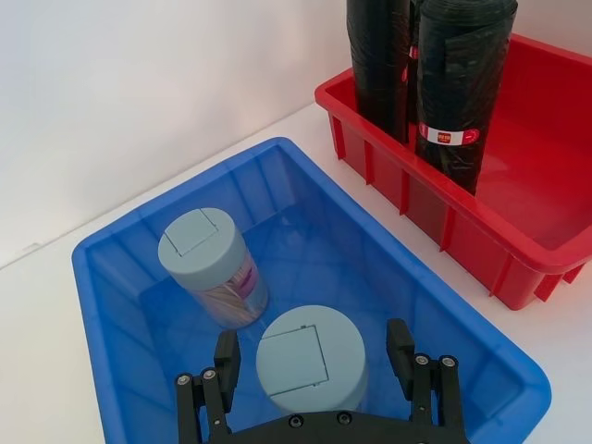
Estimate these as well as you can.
The camera's distance to the surface at <348, 211> comes out to 22.0 centimetres.
The surface at <314, 328> sits 15.3 centimetres from the camera.
The surface at <230, 358> appears at a camera distance of 16.2 centimetres.
In camera coordinates, the surface at <92, 100> has a depth of 30.4 centimetres.
From where the picture was taken, the surface at <474, 305> is about 24.2 centimetres away.
The surface at <375, 333> lies at roughly 24.0 centimetres from the camera.
The surface at <311, 262> sits 28.2 centimetres from the camera.
